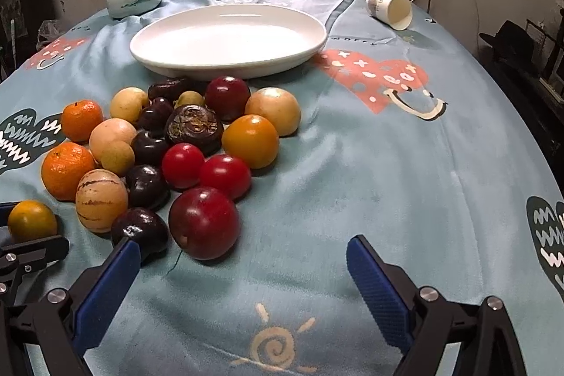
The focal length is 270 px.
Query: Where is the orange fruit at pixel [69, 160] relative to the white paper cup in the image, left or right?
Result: left
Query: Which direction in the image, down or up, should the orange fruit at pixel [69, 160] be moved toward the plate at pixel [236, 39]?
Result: up
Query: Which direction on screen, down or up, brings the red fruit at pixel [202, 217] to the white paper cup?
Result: up
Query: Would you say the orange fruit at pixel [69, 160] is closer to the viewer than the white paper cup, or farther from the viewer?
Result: closer
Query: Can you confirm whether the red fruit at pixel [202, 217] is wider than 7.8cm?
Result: nope
